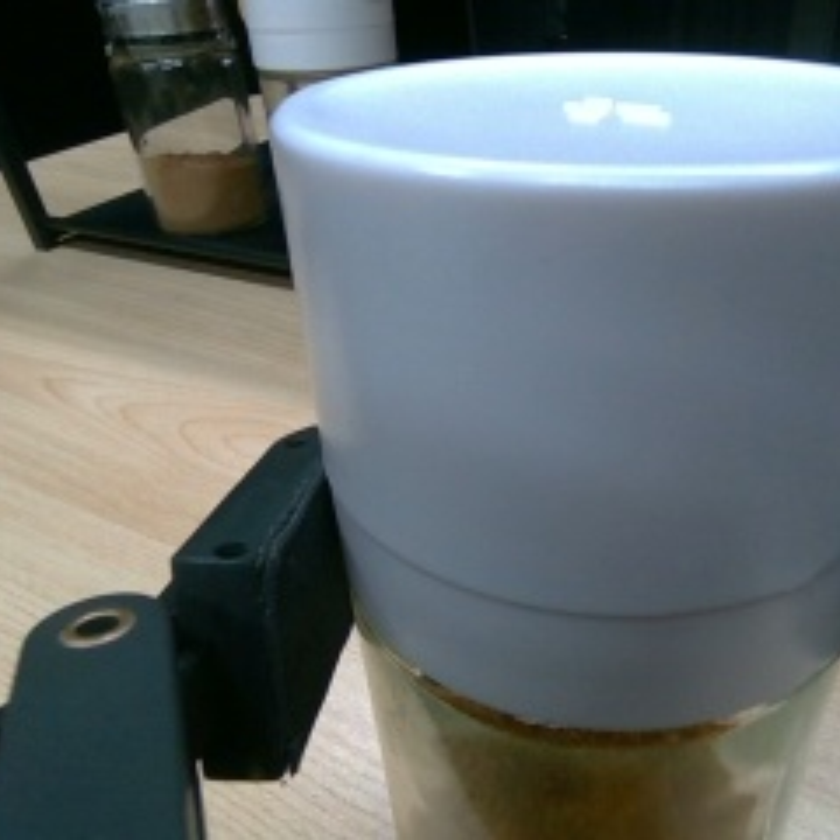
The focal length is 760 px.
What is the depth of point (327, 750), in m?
0.159
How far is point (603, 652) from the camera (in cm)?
5.9
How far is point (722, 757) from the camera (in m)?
0.068
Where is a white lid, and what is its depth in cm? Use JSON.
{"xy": [309, 36], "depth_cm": 28.4}
